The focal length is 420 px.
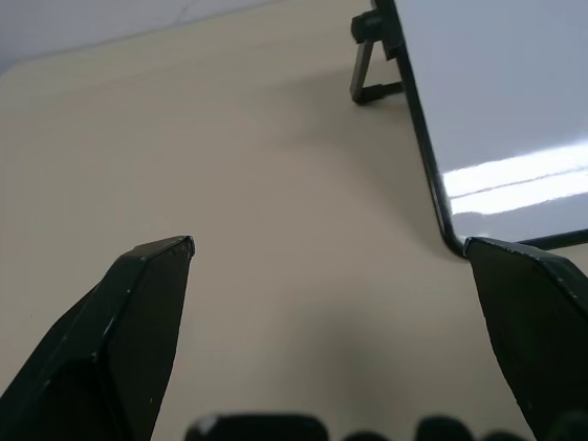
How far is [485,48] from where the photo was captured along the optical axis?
176mm

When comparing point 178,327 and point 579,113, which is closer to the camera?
point 178,327

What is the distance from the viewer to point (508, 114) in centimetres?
17.0

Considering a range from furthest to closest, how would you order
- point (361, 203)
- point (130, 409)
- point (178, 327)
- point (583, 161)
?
1. point (361, 203)
2. point (583, 161)
3. point (178, 327)
4. point (130, 409)

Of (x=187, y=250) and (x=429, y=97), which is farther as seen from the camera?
(x=429, y=97)

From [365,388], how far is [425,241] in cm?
7.7

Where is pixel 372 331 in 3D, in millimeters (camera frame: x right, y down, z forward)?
(29, 41, 150)

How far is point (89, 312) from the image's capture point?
0.214 feet

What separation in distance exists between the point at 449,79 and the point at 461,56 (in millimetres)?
12

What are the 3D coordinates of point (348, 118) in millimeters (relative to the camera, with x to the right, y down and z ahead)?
(35, -65, 264)

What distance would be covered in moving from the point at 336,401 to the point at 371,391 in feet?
0.04

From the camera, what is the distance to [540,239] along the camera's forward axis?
0.16 metres

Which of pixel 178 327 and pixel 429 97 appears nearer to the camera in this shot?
pixel 178 327

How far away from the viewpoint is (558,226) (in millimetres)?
159

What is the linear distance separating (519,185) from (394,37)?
0.277 feet

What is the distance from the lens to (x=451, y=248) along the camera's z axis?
6.65 inches

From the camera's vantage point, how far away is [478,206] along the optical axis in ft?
0.54

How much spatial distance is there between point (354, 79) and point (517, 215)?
131mm

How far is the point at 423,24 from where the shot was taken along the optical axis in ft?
0.60

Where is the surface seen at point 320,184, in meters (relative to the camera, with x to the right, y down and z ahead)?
(0.014, -0.019, 0.223)

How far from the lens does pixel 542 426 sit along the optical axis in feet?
0.24

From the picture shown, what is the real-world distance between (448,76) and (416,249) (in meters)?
0.08

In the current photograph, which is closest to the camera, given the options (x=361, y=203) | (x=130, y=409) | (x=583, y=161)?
(x=130, y=409)
